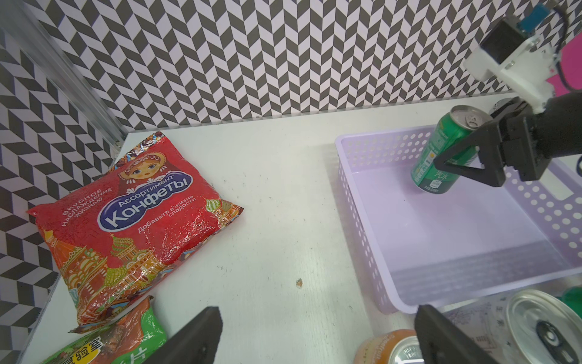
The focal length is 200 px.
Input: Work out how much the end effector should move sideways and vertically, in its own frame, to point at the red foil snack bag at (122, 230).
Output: left by 0.267 meters / down by 0.084 meters
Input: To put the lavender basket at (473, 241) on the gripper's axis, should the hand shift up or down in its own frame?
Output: down
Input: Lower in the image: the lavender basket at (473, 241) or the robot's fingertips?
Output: the robot's fingertips
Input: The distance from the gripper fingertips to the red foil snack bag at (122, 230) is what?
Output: 0.330 meters
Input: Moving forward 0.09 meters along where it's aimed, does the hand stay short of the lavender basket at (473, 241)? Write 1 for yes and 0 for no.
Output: 1
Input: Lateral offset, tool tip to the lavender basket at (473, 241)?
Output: right by 0.264 meters
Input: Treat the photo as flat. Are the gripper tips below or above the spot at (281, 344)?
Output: above
